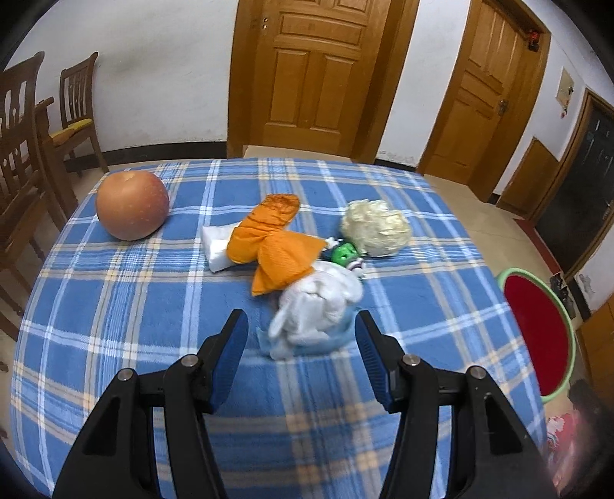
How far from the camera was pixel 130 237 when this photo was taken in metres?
0.175

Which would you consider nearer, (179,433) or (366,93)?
(179,433)

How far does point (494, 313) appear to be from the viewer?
0.628 ft

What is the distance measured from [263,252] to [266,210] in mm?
30

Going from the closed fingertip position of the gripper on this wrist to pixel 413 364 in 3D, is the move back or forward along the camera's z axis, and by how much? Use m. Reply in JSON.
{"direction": "back", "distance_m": 0.059}

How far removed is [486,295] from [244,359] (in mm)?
256

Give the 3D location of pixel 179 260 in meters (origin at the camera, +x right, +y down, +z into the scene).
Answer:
(-0.109, 0.005, 0.185)

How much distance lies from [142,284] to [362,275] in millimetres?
185

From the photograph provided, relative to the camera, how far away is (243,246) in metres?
0.153

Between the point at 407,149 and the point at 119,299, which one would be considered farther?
the point at 407,149

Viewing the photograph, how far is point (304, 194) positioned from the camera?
27.0 centimetres

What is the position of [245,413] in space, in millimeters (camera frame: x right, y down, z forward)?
(-36, 97, 118)

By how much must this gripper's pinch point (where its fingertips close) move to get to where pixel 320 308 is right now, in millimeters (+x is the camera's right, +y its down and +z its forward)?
(10, -2, 7)

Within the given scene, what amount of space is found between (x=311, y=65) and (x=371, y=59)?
40.1 centimetres

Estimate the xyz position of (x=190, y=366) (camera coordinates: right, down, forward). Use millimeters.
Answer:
(-40, 40, 70)

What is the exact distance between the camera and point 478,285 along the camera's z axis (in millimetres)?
216

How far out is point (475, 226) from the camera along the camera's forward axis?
1.404 metres

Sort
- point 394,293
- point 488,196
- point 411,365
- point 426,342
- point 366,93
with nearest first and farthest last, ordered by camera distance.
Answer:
point 411,365 < point 426,342 < point 394,293 < point 366,93 < point 488,196

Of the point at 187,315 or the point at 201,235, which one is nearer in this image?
the point at 187,315

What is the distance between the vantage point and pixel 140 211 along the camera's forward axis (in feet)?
0.545

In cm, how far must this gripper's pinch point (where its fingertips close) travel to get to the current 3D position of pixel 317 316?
1.0

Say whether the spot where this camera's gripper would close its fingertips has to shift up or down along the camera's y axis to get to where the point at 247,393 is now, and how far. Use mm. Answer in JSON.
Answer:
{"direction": "down", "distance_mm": 53}

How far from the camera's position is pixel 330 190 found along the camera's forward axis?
28.5 cm

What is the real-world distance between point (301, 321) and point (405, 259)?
14.7 cm

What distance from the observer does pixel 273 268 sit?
0.140 metres

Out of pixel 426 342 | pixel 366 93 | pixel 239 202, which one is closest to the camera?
pixel 426 342

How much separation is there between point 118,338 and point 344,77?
1693mm
